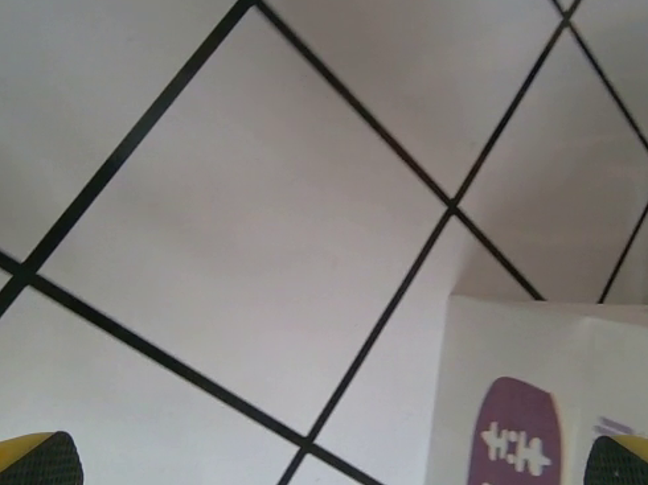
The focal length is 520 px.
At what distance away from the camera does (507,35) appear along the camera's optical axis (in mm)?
206

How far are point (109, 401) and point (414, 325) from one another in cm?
10.5

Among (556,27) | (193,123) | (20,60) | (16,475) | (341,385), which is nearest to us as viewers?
(16,475)

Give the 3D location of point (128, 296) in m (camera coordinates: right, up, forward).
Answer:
(-0.053, -0.015, 0.142)

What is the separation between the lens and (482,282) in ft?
0.672

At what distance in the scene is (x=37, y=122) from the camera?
131 mm

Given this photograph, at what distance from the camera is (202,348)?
15.2 cm

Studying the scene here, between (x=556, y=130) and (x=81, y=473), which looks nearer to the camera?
(x=81, y=473)

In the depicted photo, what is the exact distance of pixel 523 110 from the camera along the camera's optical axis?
212 mm

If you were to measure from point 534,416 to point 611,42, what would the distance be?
17.5cm

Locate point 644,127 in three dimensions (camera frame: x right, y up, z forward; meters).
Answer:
(0.154, 0.055, 0.252)

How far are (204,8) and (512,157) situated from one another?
0.129 metres

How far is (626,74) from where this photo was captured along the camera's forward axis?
24.3 centimetres

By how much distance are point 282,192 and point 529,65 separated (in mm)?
121

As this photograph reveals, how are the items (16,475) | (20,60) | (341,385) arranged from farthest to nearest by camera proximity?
(341,385) > (20,60) > (16,475)

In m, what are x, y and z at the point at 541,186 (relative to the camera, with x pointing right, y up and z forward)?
(0.091, 0.023, 0.219)

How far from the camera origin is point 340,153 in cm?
17.2

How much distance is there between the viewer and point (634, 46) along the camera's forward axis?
24.5 cm

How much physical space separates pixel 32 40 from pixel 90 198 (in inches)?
1.58

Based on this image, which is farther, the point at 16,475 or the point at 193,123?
the point at 193,123

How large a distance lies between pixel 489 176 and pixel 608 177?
0.249 ft

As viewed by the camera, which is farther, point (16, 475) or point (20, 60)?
point (20, 60)

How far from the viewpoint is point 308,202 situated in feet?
0.550
